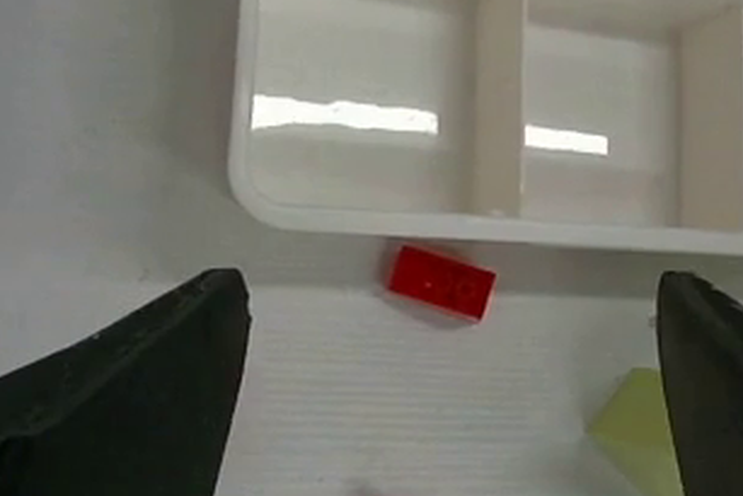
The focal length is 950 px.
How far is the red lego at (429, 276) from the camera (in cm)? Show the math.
Real size ~ 3.2 cm
Edge pixels: (393, 264), (486, 297)
Apparent size = sqrt((486 - 393)**2 + (297 - 264)**2) = 99 px
Distance = focal length * real size / apparent size = 950 * 3.2 / 99 = 30.7 cm
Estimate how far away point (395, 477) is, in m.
0.304
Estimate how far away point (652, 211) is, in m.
0.352
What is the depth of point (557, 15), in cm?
33.9
